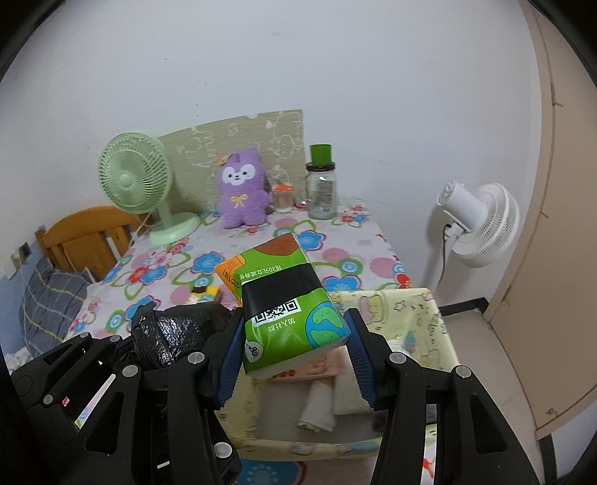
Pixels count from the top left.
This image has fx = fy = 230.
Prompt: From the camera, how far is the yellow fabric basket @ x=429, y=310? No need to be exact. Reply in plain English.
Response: It's about 20cm away.

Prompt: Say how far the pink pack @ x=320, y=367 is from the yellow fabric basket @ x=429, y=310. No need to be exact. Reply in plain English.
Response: Somewhere around 13cm.

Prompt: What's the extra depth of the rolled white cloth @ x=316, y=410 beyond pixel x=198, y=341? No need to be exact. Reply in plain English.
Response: Close to 9cm.

